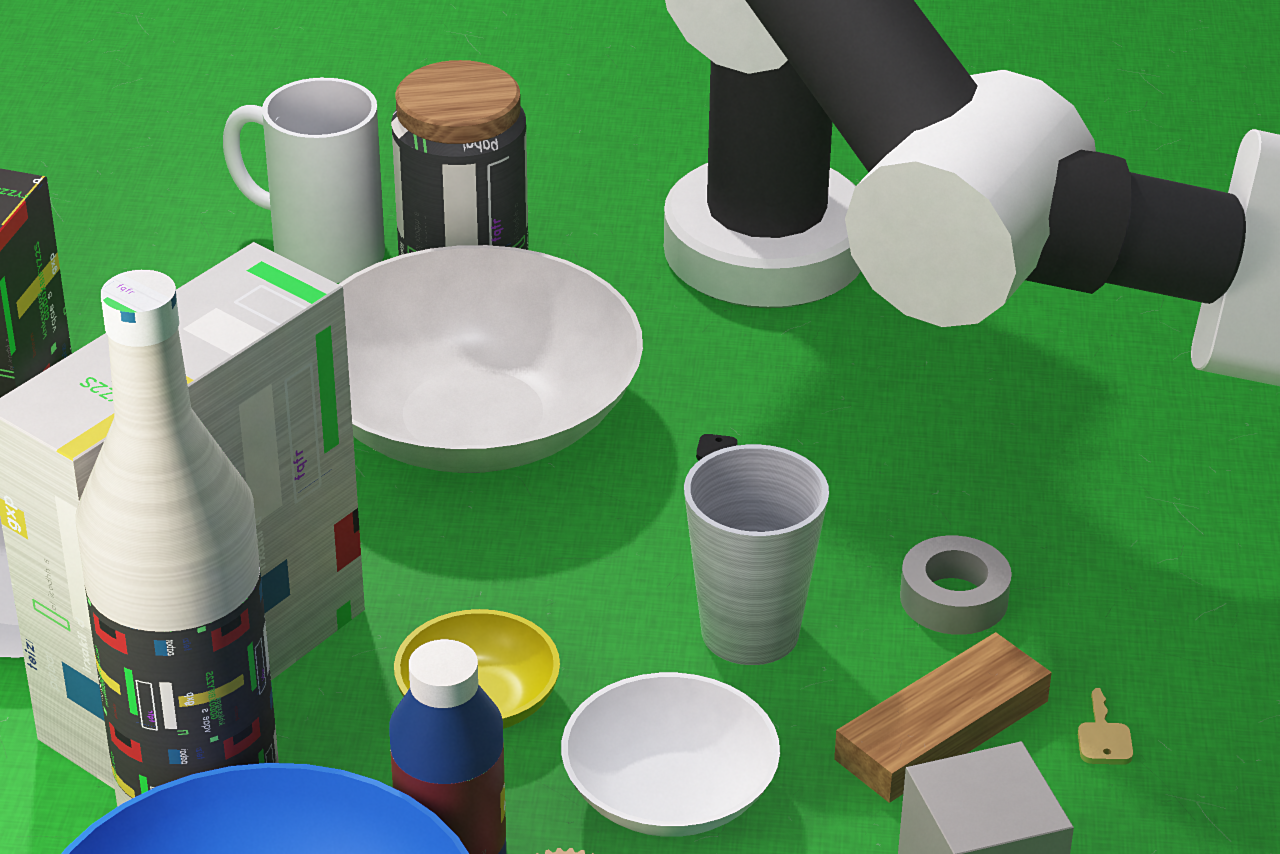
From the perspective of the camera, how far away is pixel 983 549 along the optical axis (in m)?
1.47

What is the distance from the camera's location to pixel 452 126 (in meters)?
1.60

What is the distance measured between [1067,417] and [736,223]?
8.95 inches

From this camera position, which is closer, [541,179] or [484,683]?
[484,683]

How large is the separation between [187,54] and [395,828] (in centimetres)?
77.9

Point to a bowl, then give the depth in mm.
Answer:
[670,753], 1370 mm

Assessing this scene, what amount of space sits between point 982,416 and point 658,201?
0.28 metres

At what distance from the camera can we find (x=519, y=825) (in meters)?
1.34

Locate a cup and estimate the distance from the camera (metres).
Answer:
[749,566], 1.375 metres

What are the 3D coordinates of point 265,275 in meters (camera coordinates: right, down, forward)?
(-0.175, -0.071, 1.337)

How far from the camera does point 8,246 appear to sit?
4.952 ft

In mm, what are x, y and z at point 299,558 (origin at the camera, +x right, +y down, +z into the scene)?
(-166, 64, 1390)

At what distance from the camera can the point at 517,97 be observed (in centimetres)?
162.6

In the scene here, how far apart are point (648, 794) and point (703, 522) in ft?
0.43

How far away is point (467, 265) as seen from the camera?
162.6 centimetres

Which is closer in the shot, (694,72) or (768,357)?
(768,357)

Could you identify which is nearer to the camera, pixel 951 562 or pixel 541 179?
pixel 951 562

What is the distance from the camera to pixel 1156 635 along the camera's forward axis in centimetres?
144.6

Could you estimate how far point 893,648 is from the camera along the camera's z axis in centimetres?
143.6
